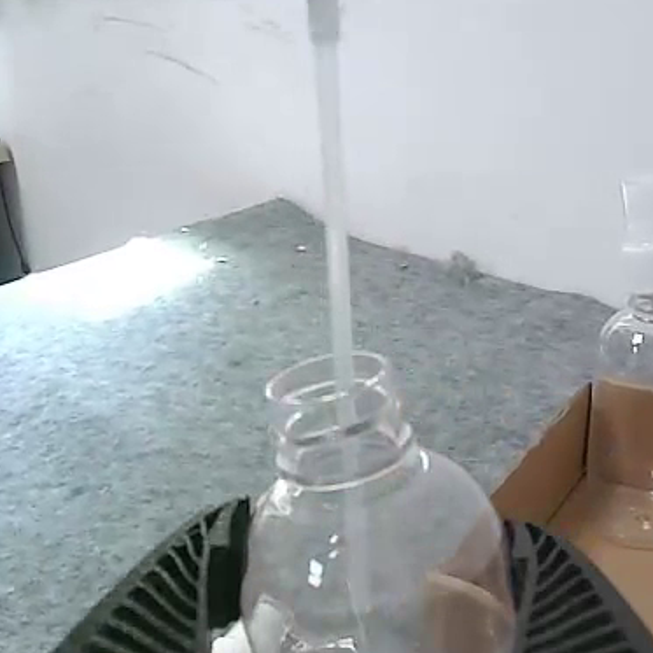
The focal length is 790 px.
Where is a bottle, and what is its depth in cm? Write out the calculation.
Pixel: (375, 587)
Opposite edges: (247, 570), (506, 570)
Size in pixels = 506 - 247 = 259 px
Actual size ≈ 3.8 cm
Depth = focal length * actual size / size in pixels = 790 * 3.8 / 259 = 11.6 cm
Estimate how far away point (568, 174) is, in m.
0.506
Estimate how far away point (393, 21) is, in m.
0.563
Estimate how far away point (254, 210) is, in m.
0.721
